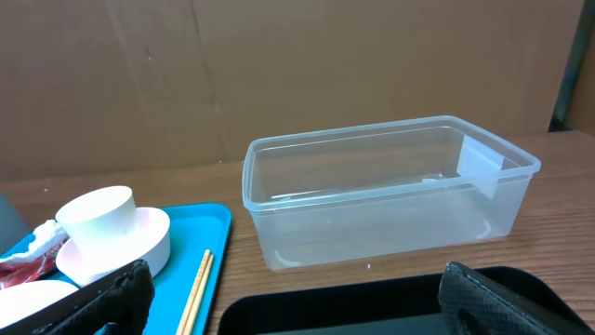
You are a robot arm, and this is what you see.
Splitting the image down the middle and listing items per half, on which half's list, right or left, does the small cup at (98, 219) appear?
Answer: left
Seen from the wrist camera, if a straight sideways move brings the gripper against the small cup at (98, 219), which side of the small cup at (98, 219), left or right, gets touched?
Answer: right
